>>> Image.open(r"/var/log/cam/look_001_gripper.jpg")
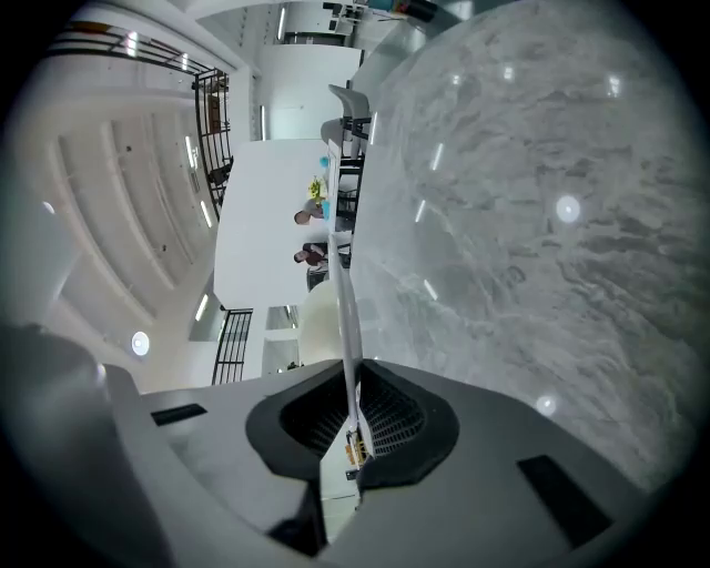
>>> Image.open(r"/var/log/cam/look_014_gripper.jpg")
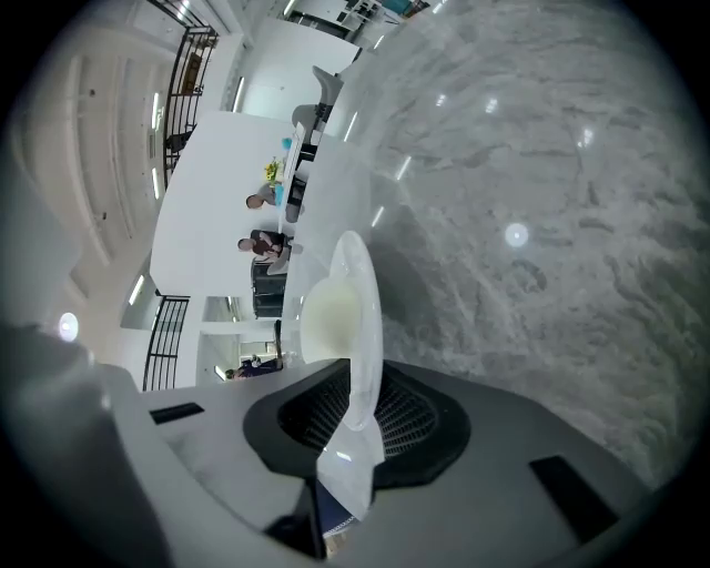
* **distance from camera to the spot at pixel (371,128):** 143 mm.
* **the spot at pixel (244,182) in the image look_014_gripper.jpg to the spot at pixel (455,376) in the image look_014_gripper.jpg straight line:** 3193 mm.
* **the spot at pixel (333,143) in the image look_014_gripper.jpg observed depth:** 242 mm.
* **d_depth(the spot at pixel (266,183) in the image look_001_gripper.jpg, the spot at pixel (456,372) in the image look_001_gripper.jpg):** 2248 mm.
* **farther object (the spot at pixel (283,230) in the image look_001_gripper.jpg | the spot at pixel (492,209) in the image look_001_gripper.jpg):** The spot at pixel (283,230) in the image look_001_gripper.jpg.
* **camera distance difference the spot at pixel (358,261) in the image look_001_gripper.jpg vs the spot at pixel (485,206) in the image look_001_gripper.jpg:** 412 mm.
